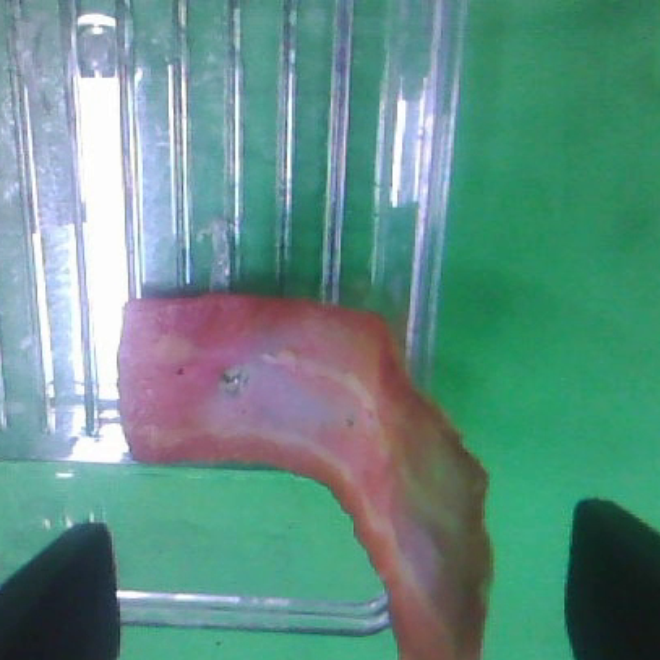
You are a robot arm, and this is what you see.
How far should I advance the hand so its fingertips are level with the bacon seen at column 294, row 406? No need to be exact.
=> 7 centimeters.
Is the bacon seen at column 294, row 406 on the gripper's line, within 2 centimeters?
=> Yes.
